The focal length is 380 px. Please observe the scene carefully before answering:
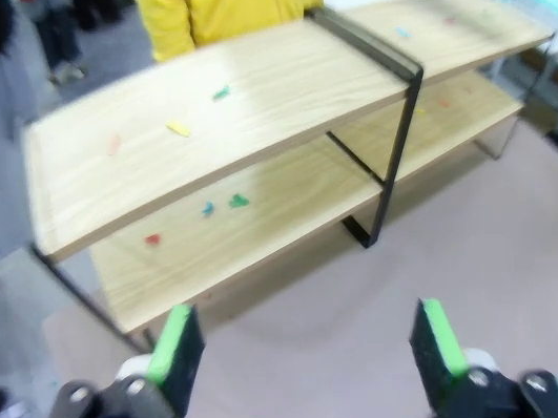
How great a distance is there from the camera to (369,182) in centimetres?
54.1

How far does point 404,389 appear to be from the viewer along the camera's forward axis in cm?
50.8

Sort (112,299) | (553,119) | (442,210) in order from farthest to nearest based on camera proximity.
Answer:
(553,119) > (442,210) > (112,299)

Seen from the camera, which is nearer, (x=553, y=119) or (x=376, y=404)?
(x=376, y=404)

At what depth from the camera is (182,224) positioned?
0.510m

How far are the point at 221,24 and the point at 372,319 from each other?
2.303 feet

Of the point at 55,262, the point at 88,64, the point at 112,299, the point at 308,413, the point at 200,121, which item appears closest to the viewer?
the point at 55,262

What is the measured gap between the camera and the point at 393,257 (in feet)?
2.112

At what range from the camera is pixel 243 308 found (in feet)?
1.965

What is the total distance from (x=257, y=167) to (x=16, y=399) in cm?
161.4

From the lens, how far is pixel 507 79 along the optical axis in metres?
2.007

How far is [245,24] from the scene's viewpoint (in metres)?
0.809

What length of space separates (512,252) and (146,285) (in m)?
0.639

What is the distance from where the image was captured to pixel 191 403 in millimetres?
509

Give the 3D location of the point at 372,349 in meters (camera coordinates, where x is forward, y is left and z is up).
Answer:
(0.550, -0.143, -0.217)

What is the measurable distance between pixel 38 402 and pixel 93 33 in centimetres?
307.2

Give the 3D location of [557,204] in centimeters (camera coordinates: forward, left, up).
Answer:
(69.5, -62.3, 1.1)

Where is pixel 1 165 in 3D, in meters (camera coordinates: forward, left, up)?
(2.041, 1.840, 0.287)

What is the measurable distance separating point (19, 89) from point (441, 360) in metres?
2.732

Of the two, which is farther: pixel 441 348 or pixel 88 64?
pixel 88 64

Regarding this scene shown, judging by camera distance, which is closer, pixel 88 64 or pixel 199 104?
pixel 199 104

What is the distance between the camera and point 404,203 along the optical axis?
71.2 cm

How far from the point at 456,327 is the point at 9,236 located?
2.130m
